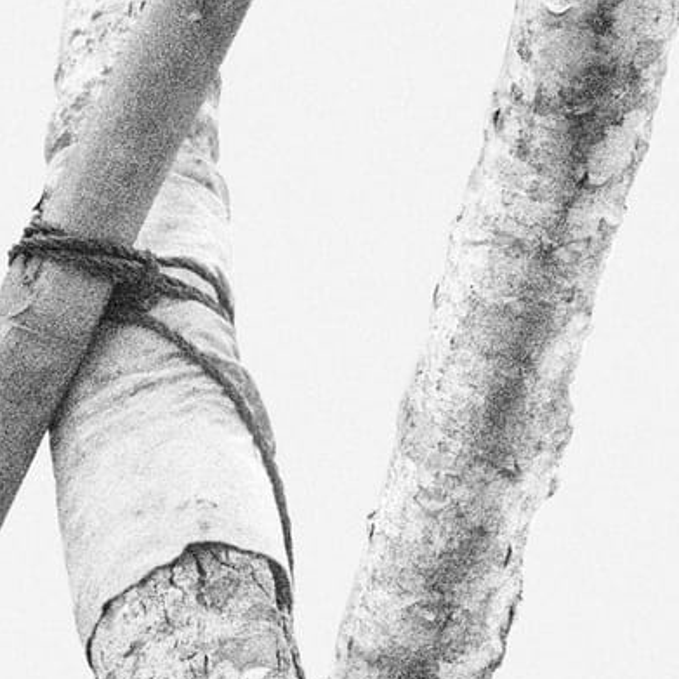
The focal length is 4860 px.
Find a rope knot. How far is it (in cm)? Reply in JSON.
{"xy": [139, 315], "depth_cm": 157.2}
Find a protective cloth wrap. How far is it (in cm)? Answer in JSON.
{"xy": [157, 429], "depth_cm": 155.6}
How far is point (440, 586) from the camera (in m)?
1.295
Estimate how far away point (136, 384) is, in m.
1.567
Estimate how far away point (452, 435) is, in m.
1.281
